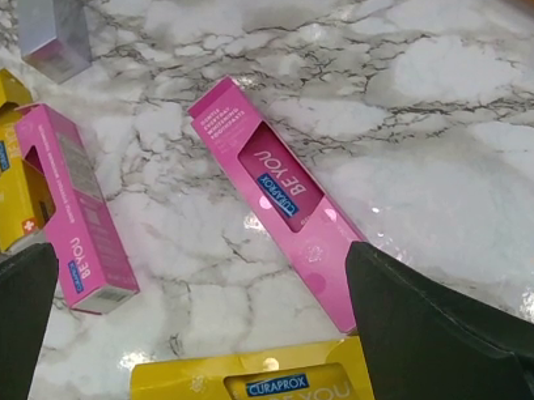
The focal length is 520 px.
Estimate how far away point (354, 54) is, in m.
0.33
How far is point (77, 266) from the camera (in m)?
0.32
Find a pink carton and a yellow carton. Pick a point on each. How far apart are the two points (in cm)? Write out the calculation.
Pink carton: pixel (310, 229), depth ≈ 26.9 cm
Yellow carton: pixel (313, 379), depth ≈ 24.8 cm
Difference in the image plane ≈ 7.1 cm
Depth difference = 26.9 − 24.8 = 2.1 cm
Total distance = √(difference in the image plane² + depth difference²) = √(7.1² + 2.1²) = 7.4 cm
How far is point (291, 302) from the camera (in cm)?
29.5
